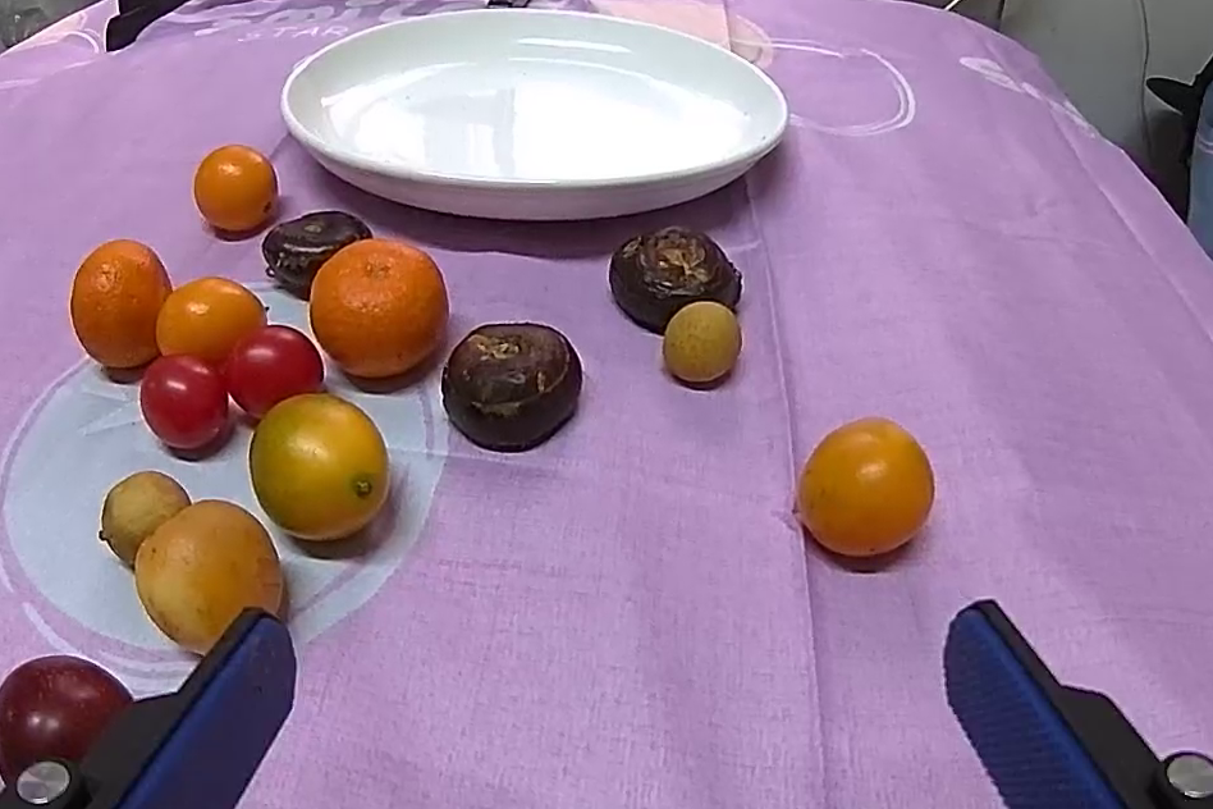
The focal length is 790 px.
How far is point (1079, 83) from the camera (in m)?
1.096
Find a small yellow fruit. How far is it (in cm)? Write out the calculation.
Position in the image: (699, 346)
Opposite edges: (702, 302), (702, 385)
Size in the image = 385 - 302 = 83 px
Real size ≈ 2.7 cm
Distance = focal length * real size / size in the image = 790 * 2.7 / 83 = 25.7 cm
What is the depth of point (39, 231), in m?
0.300
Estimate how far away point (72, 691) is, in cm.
12.4
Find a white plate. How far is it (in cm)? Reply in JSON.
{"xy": [521, 115], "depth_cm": 40.0}
